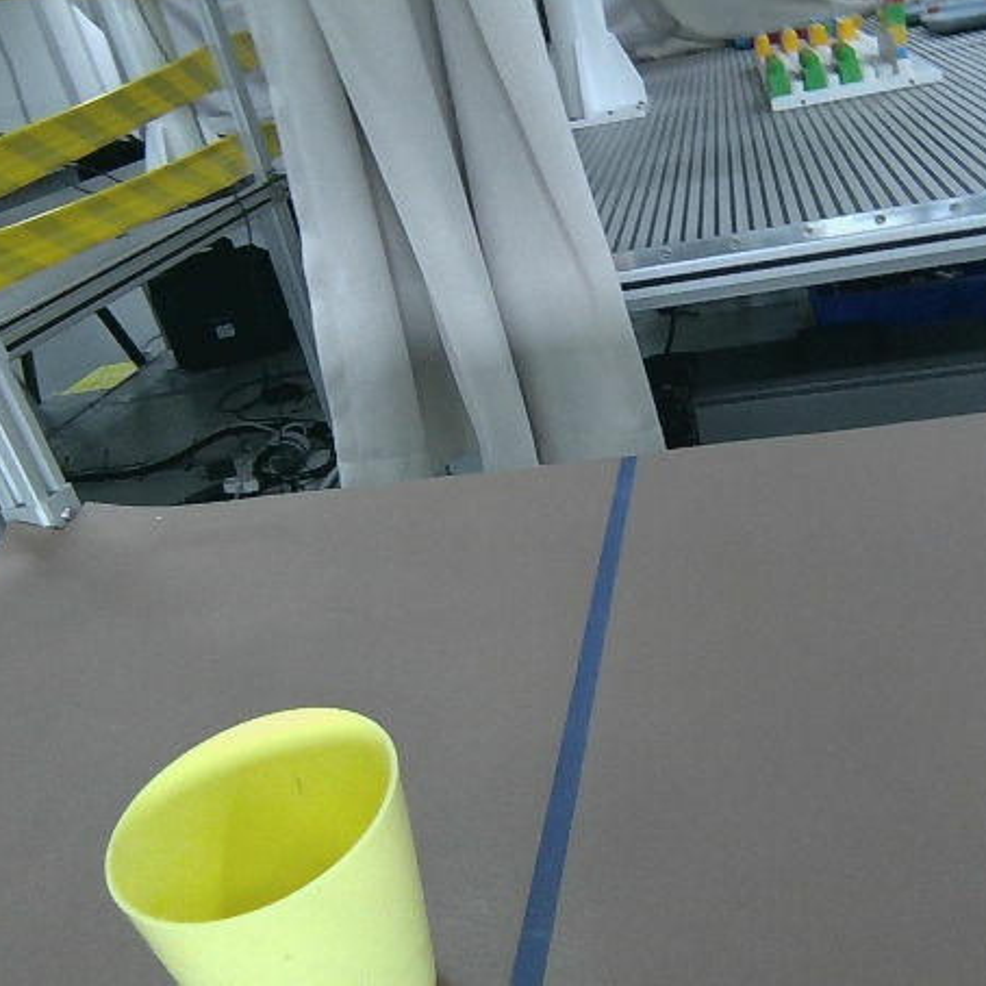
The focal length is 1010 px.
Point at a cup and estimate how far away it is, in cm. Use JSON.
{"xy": [261, 865], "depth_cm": 30.6}
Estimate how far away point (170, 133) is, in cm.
214.5
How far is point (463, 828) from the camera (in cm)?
36.7
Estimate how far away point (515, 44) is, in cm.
99.4
